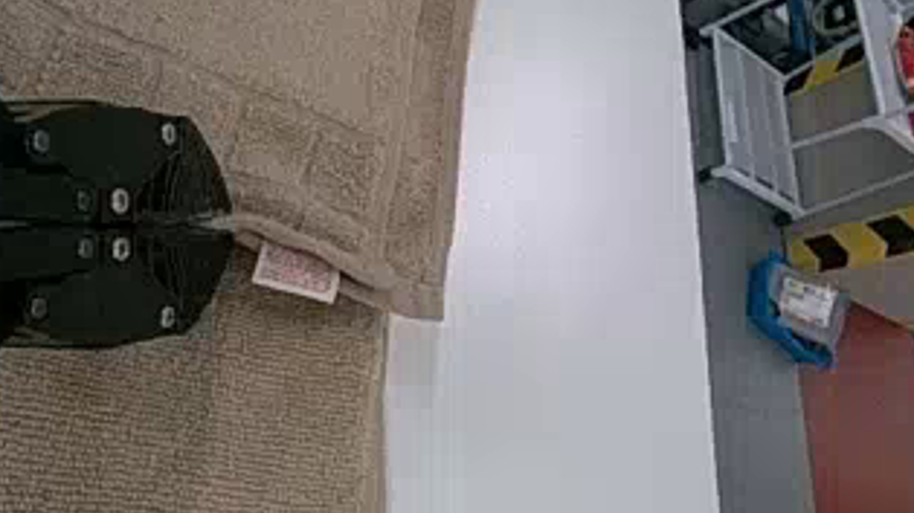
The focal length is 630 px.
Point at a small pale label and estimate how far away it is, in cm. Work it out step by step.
Location: (294, 273)
Opposite edges: (255, 262), (336, 284)
Size in the image = √((336 - 255)² + (284 - 262)²) = 84 px
Physical size ≈ 2.8 cm
Distance from the camera = focal length × physical size / size in the image = 630 × 2.8 / 84 = 21.0 cm
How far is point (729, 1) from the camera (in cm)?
225.3
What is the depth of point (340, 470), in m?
0.21
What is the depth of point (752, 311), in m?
1.79
